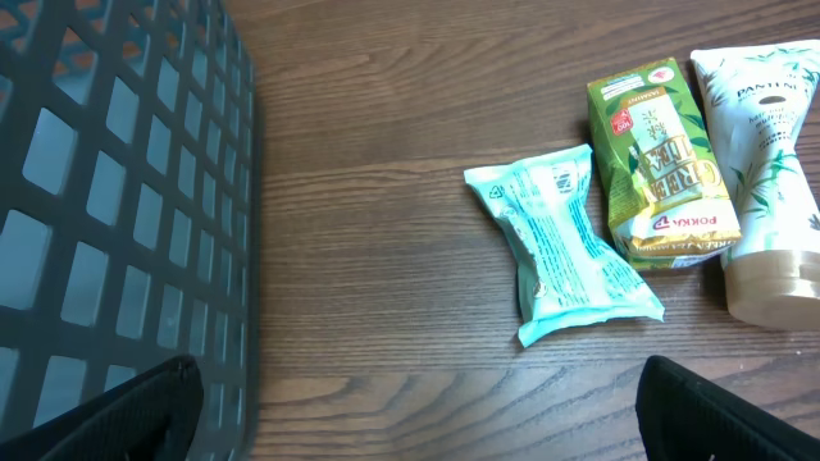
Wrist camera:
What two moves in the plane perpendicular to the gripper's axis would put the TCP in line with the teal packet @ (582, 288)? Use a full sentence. To center the teal packet @ (582, 288) on the tool axis, the gripper moves 9.8 centimeters right and 6.2 centimeters down.
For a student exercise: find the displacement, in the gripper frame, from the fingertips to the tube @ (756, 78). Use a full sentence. To land the fingertips on the tube @ (756, 78), translate the gripper 22.7 centimeters right, 4.3 centimeters up and 21.8 centimeters forward.
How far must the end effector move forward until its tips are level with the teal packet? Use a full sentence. In the pointing direction, the distance still to close between the jaws and the teal packet is 12.8 centimeters.
